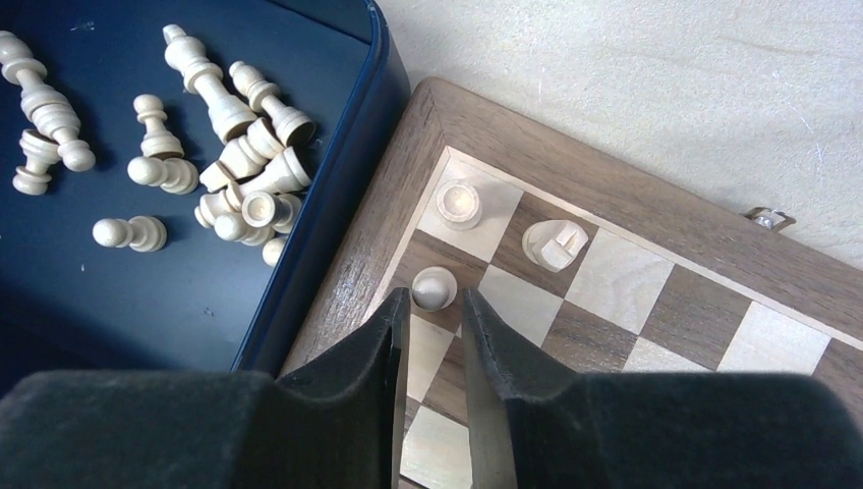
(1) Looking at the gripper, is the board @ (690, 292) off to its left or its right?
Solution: right
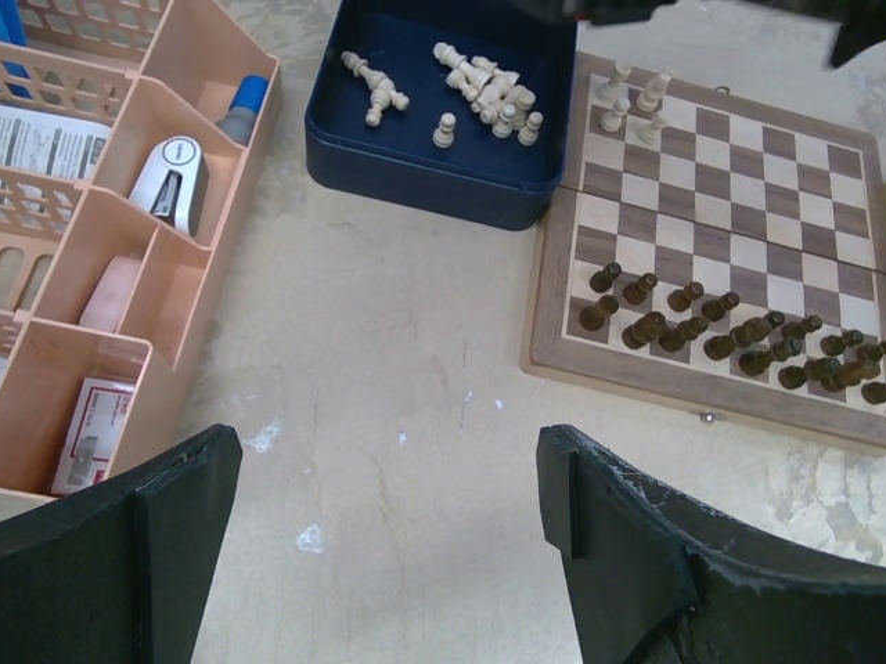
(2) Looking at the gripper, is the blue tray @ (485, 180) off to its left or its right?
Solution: right
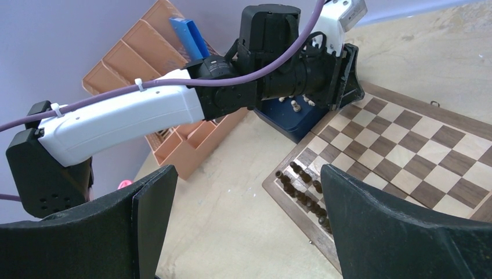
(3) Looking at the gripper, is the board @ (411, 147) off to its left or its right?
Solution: right
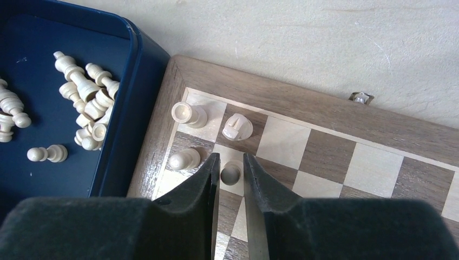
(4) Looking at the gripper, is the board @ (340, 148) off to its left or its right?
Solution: right
